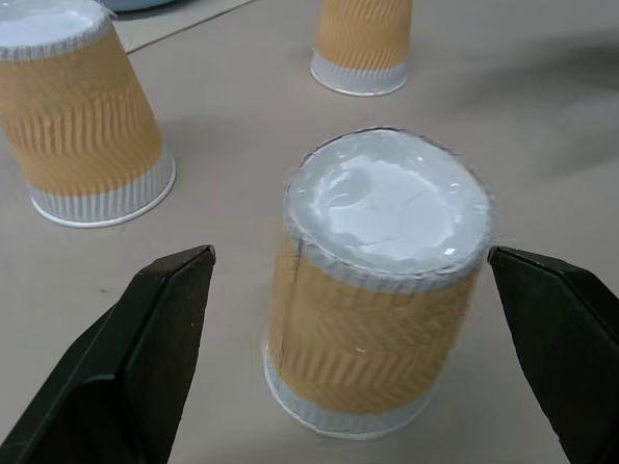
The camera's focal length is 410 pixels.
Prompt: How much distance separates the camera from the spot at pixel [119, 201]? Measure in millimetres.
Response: 208 mm

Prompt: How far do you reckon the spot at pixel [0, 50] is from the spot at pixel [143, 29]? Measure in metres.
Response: 0.221 m

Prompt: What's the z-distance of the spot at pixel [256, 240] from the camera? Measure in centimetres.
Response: 20.5 cm

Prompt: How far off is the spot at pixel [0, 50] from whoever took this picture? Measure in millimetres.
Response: 155 mm

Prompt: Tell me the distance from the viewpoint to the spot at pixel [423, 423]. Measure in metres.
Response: 0.147 m

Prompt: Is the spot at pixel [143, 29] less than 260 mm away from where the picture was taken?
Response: no

